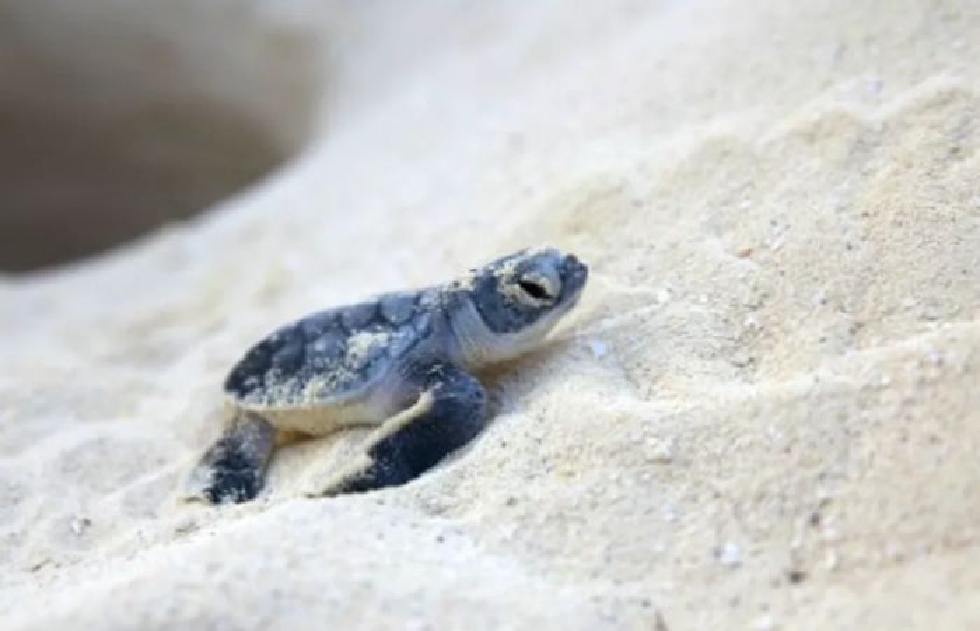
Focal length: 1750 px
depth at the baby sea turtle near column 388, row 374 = 30.5 cm
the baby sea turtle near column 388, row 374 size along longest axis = 7.8 cm
